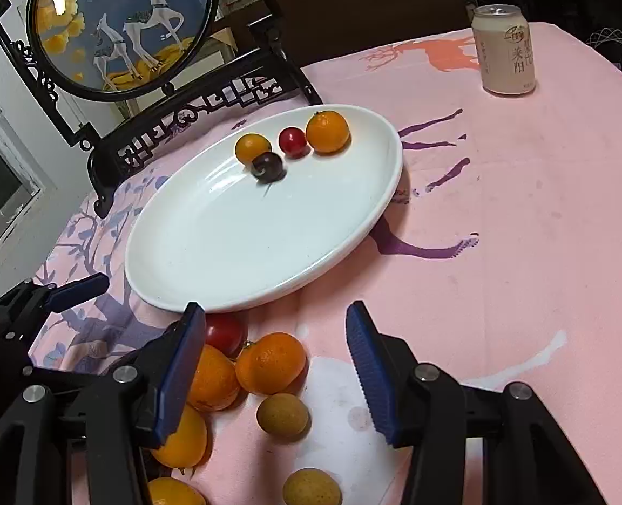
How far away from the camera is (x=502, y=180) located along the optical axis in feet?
0.693

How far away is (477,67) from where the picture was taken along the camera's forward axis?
1.093ft

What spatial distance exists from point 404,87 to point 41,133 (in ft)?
4.534

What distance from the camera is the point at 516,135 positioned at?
23.3 cm

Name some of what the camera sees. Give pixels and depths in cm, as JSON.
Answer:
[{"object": "tan fruit", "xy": [283, 416], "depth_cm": 15.0}, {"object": "black carved stand", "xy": [121, 8], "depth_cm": 31.5}]

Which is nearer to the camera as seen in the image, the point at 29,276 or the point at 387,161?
the point at 387,161

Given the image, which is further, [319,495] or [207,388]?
[207,388]

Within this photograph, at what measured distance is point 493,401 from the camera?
7.7 centimetres

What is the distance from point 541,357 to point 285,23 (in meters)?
1.176

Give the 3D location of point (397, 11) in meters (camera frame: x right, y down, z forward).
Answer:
(0.297, -0.747, 0.819)

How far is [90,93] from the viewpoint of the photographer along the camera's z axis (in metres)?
0.379

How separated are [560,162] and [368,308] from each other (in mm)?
187

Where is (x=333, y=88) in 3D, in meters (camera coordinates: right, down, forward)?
(0.036, -0.232, 0.431)

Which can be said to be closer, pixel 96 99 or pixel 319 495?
pixel 319 495

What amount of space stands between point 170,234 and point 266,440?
0.733ft

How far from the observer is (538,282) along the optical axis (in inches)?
6.15

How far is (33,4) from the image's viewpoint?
0.249 m

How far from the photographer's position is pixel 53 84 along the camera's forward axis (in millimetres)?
359
